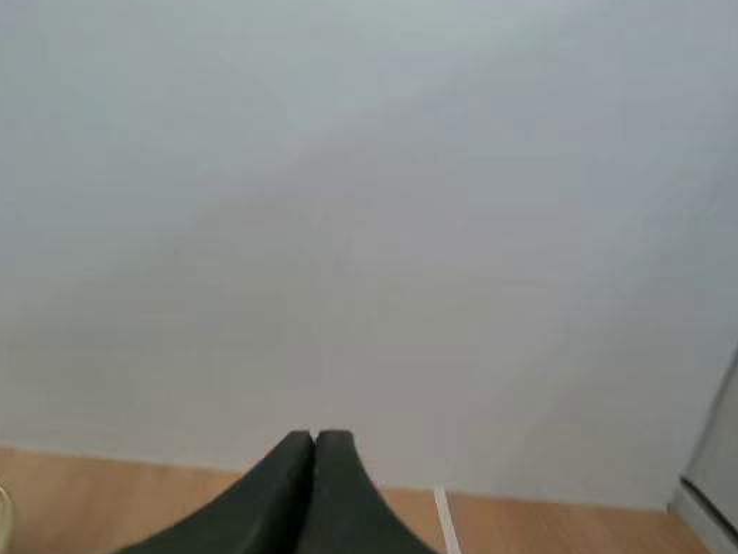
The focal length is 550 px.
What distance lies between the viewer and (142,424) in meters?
0.516

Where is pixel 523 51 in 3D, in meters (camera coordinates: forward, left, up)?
(0.429, -0.120, 0.175)

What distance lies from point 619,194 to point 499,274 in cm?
12.3

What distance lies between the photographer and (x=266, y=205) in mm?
458

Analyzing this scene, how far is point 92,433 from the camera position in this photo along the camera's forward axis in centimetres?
51.5

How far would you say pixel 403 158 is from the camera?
0.451 meters

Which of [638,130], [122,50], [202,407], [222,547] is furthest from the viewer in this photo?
[202,407]

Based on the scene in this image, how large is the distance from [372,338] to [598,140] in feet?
0.843

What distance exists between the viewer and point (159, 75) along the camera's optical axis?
1.382 ft

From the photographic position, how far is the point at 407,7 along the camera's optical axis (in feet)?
1.363

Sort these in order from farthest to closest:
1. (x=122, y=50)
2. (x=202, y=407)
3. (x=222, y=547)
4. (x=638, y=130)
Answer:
(x=202, y=407) → (x=638, y=130) → (x=122, y=50) → (x=222, y=547)

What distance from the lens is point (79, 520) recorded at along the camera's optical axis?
44.5 cm

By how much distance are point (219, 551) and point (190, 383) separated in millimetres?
475

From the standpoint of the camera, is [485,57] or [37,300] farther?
[37,300]

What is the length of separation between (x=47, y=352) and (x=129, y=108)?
231mm

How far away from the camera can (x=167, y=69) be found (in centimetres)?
42.0

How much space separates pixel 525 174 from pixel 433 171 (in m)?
0.078

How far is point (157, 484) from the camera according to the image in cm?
50.1

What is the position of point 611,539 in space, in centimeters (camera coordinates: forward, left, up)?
(52.0, -24.0, -26.0)

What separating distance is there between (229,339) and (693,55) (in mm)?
453

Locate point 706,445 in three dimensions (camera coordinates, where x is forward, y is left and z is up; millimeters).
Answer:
(550, -352, -176)

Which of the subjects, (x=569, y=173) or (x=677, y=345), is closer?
(x=569, y=173)

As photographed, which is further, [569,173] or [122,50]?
[569,173]
